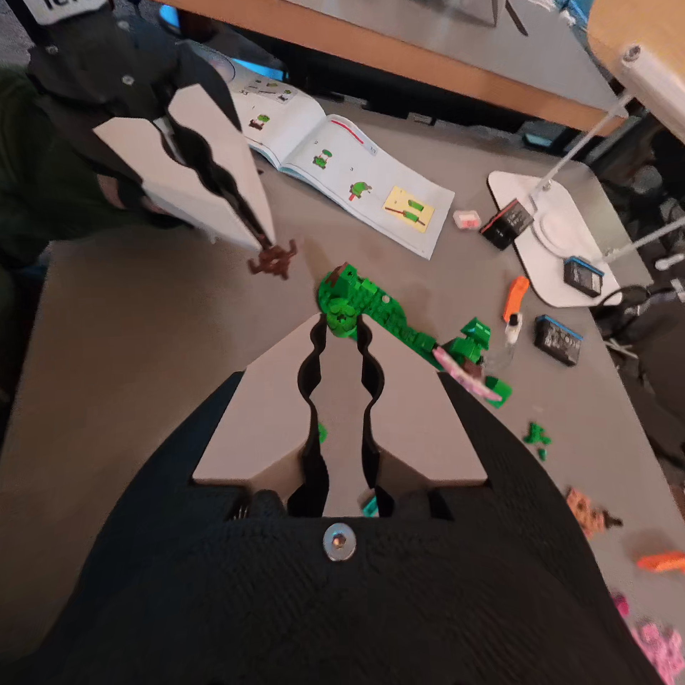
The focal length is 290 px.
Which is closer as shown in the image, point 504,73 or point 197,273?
point 197,273

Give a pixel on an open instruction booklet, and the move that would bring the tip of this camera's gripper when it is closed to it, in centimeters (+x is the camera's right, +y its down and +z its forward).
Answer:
[344,163], offset (0.3, -19.8, 18.5)

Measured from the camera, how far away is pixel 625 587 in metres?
0.26

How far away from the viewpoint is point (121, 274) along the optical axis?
0.23m

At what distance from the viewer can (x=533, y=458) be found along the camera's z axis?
0.223 ft

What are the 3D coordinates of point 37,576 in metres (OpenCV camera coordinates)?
(-0.170, 0.131, 0.161)

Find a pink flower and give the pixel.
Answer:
(658, 648)

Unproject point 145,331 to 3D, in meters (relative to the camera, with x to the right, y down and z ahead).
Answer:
(-0.152, -0.009, 0.221)

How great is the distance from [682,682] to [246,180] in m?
0.51

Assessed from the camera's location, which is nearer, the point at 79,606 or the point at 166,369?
the point at 79,606

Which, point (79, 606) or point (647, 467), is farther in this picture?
point (647, 467)

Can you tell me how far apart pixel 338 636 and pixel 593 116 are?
2.299 feet

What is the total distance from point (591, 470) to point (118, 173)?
45.0 centimetres

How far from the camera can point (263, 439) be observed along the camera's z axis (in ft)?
0.24

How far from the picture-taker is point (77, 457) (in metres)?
0.18

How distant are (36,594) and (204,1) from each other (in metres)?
0.50

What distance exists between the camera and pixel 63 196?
20.4cm

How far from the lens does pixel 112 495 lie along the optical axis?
18.2cm

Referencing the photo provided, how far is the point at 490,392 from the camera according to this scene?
0.21 meters
